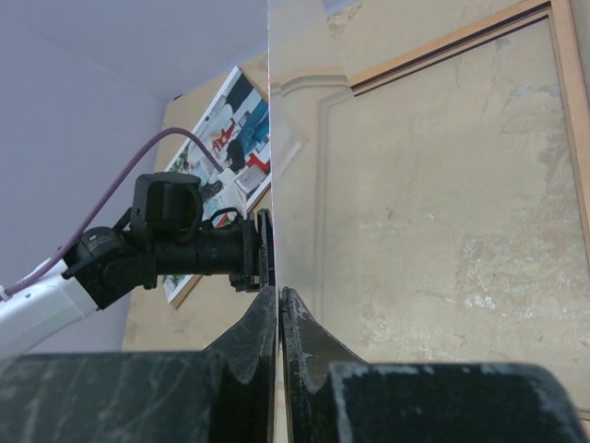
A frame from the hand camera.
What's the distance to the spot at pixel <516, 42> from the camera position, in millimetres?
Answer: The spot at pixel <516, 42> sits about 456 millimetres away.
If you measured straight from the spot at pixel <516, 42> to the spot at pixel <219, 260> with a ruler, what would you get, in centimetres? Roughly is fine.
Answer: About 42 centimetres apart.
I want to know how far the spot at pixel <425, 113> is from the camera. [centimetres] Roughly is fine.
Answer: It's roughly 51 centimetres from the lens.
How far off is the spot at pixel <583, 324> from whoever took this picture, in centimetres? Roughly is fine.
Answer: 35 centimetres or so.
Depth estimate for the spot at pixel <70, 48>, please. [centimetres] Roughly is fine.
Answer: Roughly 84 centimetres.
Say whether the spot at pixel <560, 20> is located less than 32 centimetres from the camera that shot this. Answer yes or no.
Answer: no
